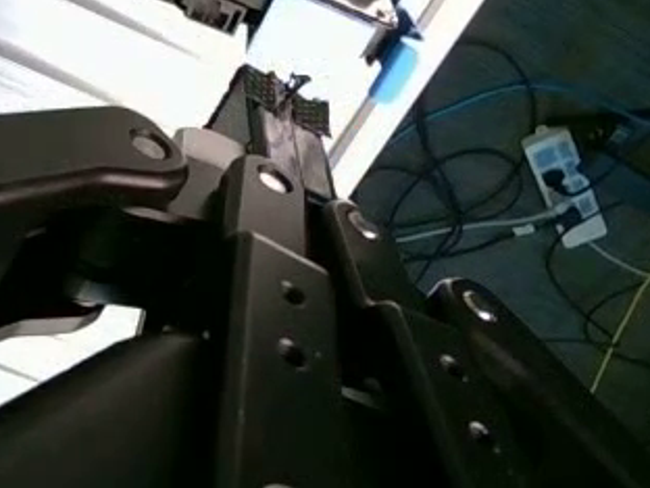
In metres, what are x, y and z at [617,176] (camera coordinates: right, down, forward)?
(0.459, -0.109, 1.360)

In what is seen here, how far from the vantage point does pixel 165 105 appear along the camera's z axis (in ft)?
1.26

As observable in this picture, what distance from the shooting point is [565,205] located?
139.0cm

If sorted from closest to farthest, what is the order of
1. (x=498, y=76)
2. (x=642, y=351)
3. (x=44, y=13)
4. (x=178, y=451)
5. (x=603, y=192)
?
1. (x=178, y=451)
2. (x=44, y=13)
3. (x=498, y=76)
4. (x=603, y=192)
5. (x=642, y=351)

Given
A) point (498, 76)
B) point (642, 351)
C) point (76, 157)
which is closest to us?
point (76, 157)

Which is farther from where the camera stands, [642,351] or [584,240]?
[642,351]

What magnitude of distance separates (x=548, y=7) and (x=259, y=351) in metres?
1.23

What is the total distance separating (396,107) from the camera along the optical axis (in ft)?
1.27

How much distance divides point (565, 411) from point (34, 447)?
6.9 centimetres

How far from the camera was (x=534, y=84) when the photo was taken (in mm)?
1286

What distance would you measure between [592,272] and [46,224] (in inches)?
59.02

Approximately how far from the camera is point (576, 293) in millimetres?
1541

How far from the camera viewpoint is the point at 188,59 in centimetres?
37.0

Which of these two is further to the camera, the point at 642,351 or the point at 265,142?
the point at 642,351

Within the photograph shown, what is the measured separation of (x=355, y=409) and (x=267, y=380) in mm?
20

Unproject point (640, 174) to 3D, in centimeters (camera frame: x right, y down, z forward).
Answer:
(49.5, -11.3, 136.3)

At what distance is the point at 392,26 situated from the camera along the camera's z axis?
0.674 ft

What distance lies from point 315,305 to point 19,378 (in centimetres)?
43.6

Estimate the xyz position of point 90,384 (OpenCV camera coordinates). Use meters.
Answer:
(-0.022, 0.013, 0.077)

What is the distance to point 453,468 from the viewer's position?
3.26 inches

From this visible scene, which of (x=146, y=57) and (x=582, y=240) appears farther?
(x=582, y=240)

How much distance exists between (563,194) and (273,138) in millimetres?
1295

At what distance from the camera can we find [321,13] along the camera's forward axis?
0.20 metres
